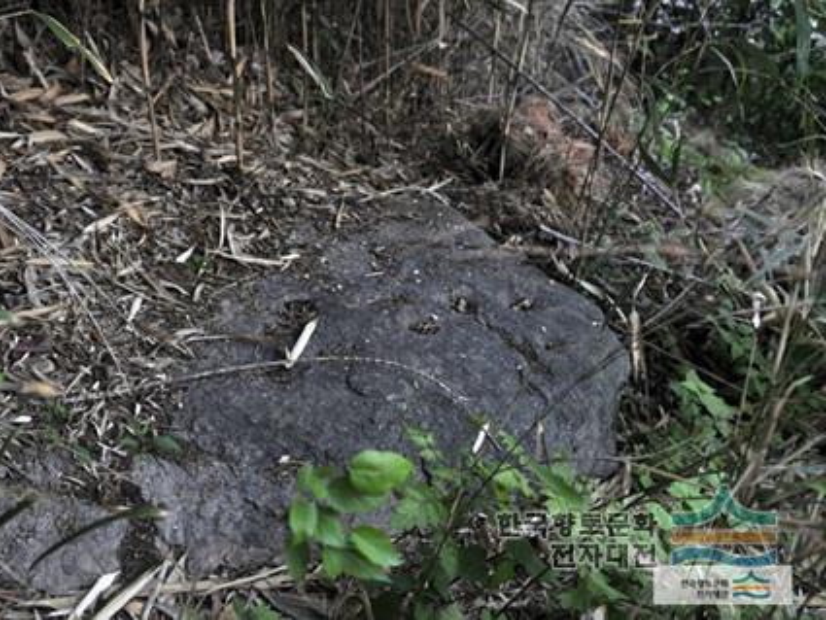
What's the camera's distance to the green foliage @ x=74, y=45 (m)? Roughly is fine.
Answer: about 4.0 meters
What's the camera's distance to point x=14, y=32 (m)? Roughly is fine.
Answer: about 5.0 meters
What's the camera's distance to point x=76, y=432 (m)? Roughly is fine.
Answer: about 4.0 meters
What's the camera's distance to point x=477, y=224 (m)? Roughly is fine.
Answer: about 5.2 meters
What's the camera's distance to point x=6, y=401 (m)? Roughly is fine.
Answer: about 4.0 meters
How far is point x=477, y=224 to the green foliage @ x=74, y=45 (m)? Roughly is fine.
Answer: about 1.6 meters
